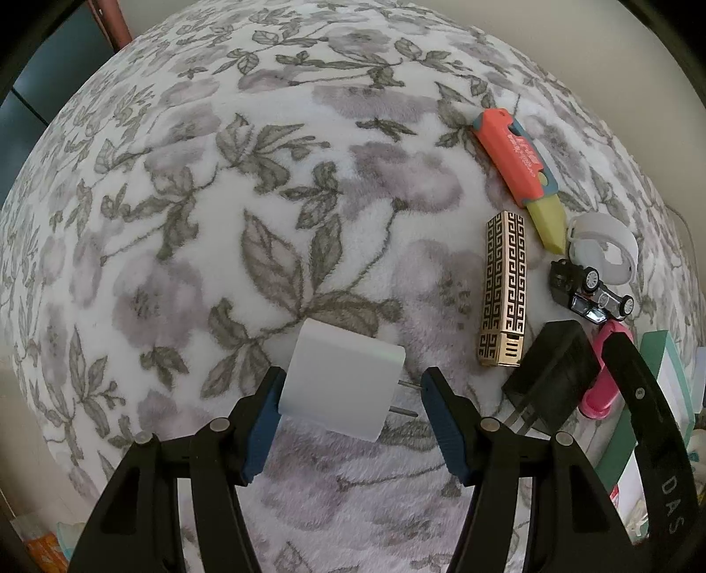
Q: If you measured straight from the floral blanket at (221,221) to the black charger at (550,375) with a ruler, what would you get in m? Return JSON.
A: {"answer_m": 0.187}
Q: How wide is the white plug charger at (340,381) where the fingers would close on it in m? Return JSON.
A: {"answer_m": 0.041}
Q: Which of the black charger at (550,375) and the floral blanket is at the greater distance from the camera? Return JSON.
A: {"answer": "floral blanket"}
